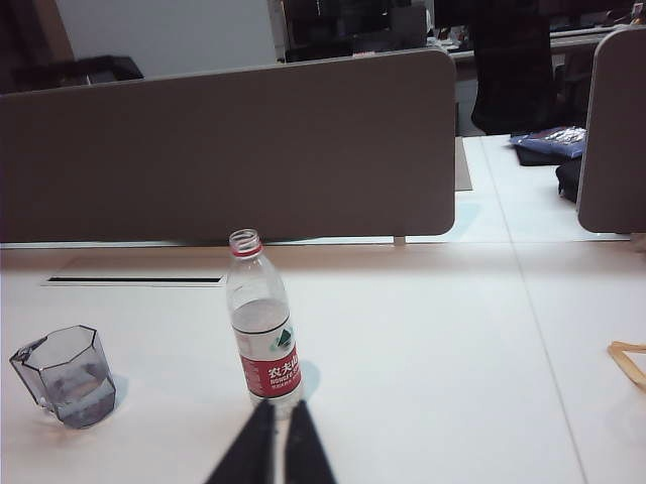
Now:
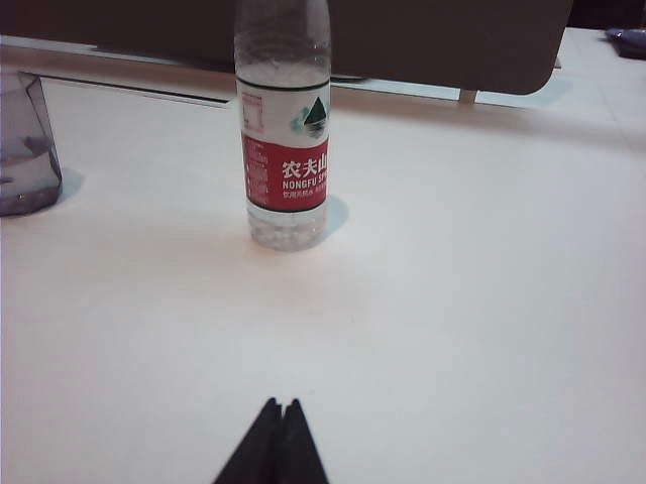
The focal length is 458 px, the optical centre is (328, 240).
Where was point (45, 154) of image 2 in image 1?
[105, 379]
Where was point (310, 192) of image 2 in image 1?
[289, 381]
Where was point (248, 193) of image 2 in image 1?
[249, 387]
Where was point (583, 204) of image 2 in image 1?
[482, 335]
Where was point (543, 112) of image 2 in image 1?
[457, 244]
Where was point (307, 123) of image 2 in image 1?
[280, 345]
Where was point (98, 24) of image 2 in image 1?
[106, 227]
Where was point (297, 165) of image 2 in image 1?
[278, 369]
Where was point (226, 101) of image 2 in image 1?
[218, 279]
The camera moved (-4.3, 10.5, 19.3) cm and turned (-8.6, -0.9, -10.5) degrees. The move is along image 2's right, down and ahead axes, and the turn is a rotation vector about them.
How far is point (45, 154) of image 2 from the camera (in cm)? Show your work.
Match in image 1: (105, 379)
Lens distortion: small
Corrected for the turn = (105, 379) rotated by (8.6, 0.9, 10.5) degrees = (105, 266)
Disparity in y = 266 - 154 = 112 px
Pixels from centre = 266 - 240 = 26 px
Depth = (focal length * move down - pixels from centre * move ahead) / disparity = (458 * 10.5 - 26 * 19.3) / 112 = (4809 - 501.8) / 112 = 4307.2 / 112 = 38.5 cm
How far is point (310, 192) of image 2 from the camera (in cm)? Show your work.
Match in image 1: (289, 381)
Lens distortion: small
Corrected for the turn = (289, 381) rotated by (8.6, 0.9, 10.5) degrees = (279, 300)
Disparity in y = 300 - 192 = 108 px
Pixels from centre = 300 - 240 = 60 px
Depth = (focal length * move down - pixels from centre * move ahead) / disparity = (458 * 10.5 - 60 * 19.3) / 108 = (4809 - 1158) / 108 = 3651 / 108 = 33.8 cm
